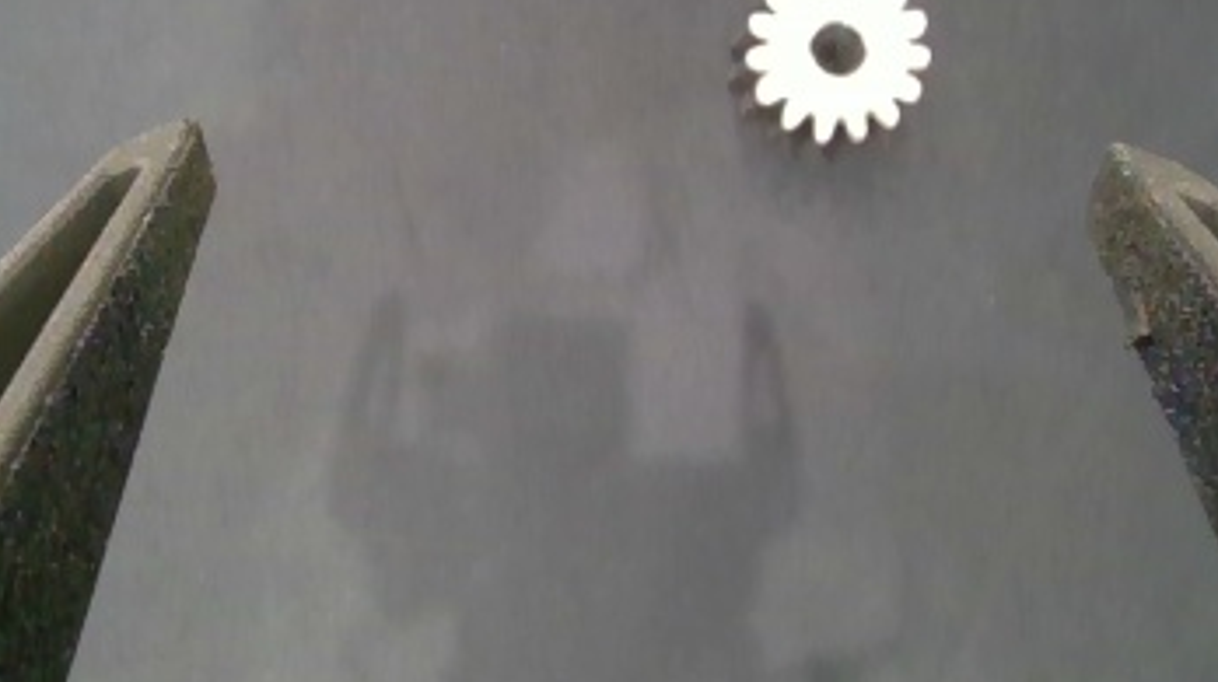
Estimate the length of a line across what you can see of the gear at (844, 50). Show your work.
True size ≈ 4.9 cm
Endpoints: (743, 60), (920, 43)
Apparent size = √((920 − 743)² + (60 − 43)²) = 178 px
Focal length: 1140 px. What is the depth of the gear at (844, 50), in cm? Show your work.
Distance = focal length × true size / apparent size = 1140 × 4.9 / 178 = 31.4 cm
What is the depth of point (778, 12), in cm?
30.9
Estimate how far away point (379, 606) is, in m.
0.327
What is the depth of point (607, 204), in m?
0.335
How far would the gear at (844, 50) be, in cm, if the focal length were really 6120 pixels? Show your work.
Distance = focal length × true size / apparent size = 6120 × 4.9 / 178 = 168.5 cm
